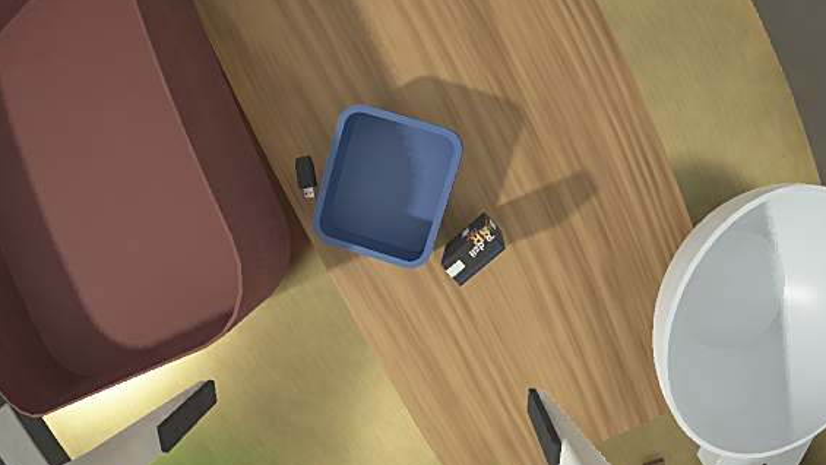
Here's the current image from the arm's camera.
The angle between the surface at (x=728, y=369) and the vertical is 42°.
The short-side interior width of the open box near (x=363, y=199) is 3 inches.
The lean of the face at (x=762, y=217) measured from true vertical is 41°.
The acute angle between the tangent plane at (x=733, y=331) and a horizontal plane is 0°.
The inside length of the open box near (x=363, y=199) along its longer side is 3 inches.
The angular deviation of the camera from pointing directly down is 13°.
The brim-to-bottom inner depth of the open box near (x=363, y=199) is 1 inch.
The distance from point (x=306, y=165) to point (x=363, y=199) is 2 inches.
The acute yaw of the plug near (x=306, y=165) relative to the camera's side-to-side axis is 81°.
